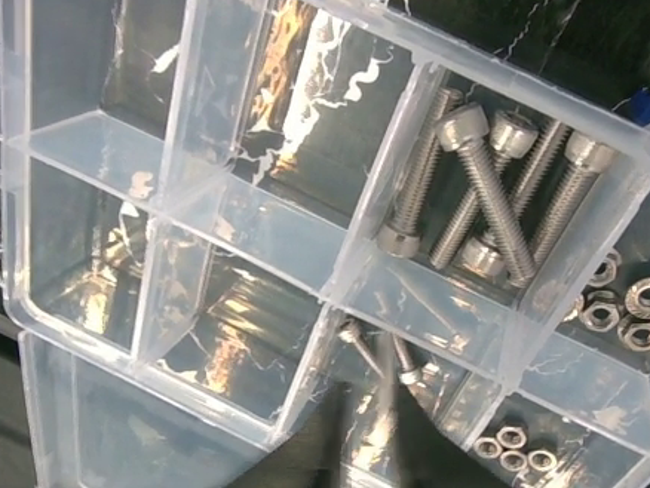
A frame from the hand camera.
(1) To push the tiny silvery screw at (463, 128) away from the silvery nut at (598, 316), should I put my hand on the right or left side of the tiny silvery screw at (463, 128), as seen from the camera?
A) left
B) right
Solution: B)
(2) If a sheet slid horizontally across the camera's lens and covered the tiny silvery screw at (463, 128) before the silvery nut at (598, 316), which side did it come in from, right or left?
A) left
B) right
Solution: A)
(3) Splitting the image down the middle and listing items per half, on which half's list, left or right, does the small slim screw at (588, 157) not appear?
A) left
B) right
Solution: A)
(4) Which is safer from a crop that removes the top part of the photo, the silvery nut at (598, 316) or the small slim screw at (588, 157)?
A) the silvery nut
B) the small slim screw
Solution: A)
